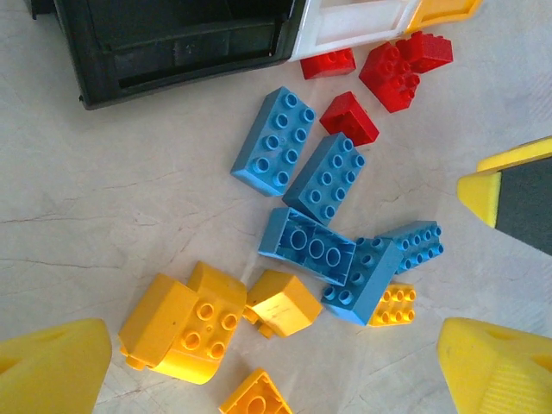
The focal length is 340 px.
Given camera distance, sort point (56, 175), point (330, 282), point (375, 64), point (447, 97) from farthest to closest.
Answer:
1. point (447, 97)
2. point (375, 64)
3. point (330, 282)
4. point (56, 175)

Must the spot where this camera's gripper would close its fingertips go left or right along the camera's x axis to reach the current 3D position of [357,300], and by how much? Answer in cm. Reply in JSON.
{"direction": "right", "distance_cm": 5.8}

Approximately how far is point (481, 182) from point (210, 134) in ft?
0.554

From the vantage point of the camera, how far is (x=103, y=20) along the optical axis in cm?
17.5

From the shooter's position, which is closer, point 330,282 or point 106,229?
point 106,229

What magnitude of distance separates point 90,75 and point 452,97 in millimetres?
355

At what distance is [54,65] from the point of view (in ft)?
0.539

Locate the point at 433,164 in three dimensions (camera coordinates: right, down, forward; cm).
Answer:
(16.2, -4.4, 33.7)

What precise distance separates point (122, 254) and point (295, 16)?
0.521ft

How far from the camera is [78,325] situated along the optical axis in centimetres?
8.3

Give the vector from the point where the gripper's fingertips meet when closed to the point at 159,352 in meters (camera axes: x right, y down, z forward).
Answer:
(-0.053, 0.032, 0.064)

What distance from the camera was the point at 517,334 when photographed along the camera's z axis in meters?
0.077

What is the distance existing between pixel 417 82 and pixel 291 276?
0.206 metres

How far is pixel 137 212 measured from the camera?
0.183m

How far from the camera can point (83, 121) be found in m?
0.170

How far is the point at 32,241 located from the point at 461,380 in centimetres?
17.7

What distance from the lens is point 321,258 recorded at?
22.8cm

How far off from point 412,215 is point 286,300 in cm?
17.7

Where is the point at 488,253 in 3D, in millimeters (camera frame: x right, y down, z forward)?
(254, 53, 392)

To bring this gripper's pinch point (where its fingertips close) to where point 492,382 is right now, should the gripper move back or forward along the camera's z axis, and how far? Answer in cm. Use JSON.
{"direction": "back", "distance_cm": 2.1}

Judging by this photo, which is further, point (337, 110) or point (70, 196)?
point (337, 110)

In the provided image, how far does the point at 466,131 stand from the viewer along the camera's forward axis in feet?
1.228

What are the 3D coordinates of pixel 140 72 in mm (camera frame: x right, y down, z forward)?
(-59, -61, 152)

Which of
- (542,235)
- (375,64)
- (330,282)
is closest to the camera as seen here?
(542,235)

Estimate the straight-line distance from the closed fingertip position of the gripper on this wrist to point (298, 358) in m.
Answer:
0.163

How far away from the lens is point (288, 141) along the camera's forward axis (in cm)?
21.6

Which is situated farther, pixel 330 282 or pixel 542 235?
pixel 330 282
